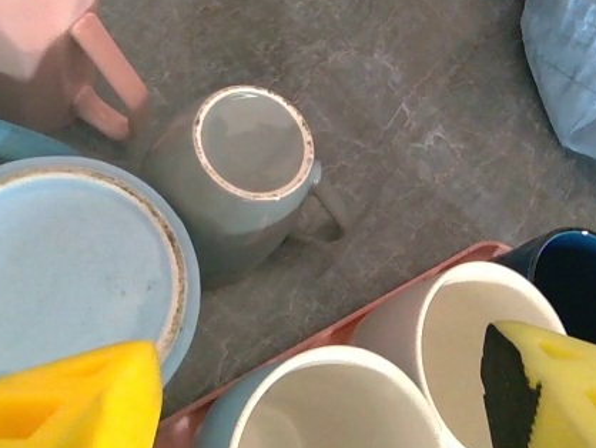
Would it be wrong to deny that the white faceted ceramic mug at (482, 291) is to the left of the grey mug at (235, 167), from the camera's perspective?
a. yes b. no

b.

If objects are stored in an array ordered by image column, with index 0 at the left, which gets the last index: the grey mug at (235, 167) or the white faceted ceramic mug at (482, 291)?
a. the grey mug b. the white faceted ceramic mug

b.

